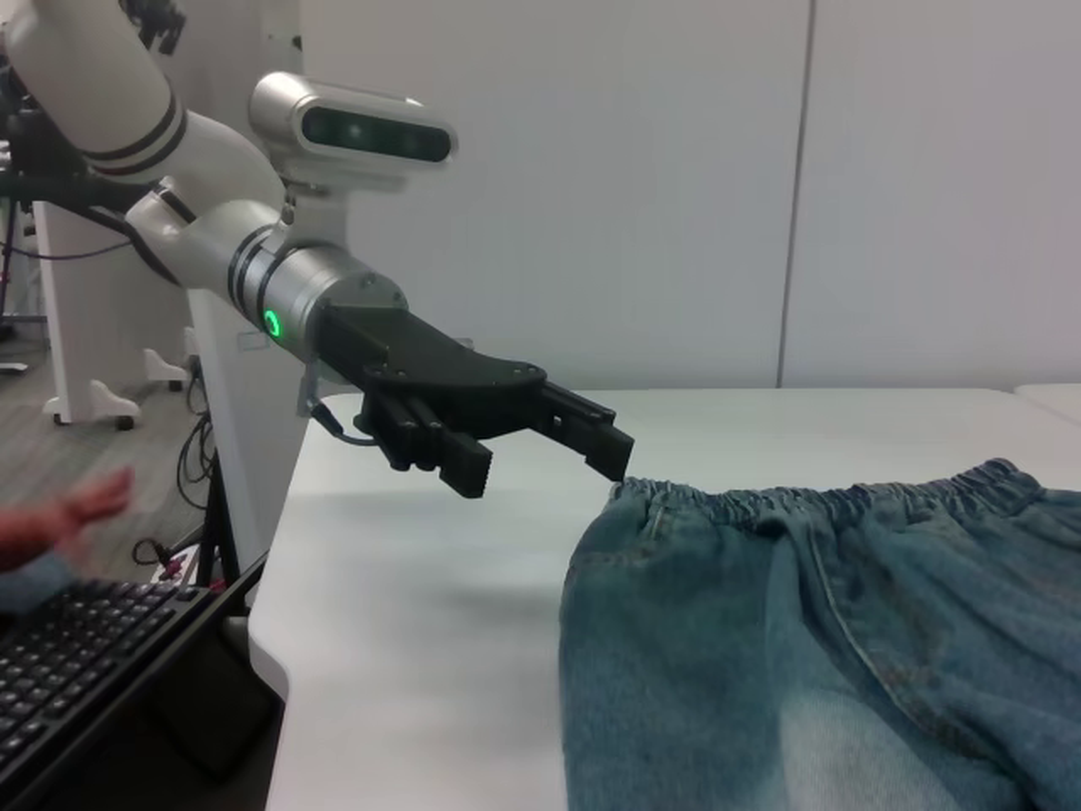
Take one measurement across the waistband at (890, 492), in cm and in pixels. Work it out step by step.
Physical size ≈ 20.0 cm
Edge pixels: (665, 504), (1039, 485)
Apparent size = sqrt((1039 - 665)^2 + (504 - 485)^2) = 374 px
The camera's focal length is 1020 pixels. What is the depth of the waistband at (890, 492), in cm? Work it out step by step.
Distance = focal length * physical size / apparent size = 1020 * 20.0 / 374 = 54.5 cm
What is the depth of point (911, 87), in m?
0.831
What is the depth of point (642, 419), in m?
0.810
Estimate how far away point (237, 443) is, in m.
1.752
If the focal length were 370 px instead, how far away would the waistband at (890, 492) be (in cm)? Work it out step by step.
Distance = focal length * physical size / apparent size = 370 * 20.0 / 374 = 19.8 cm
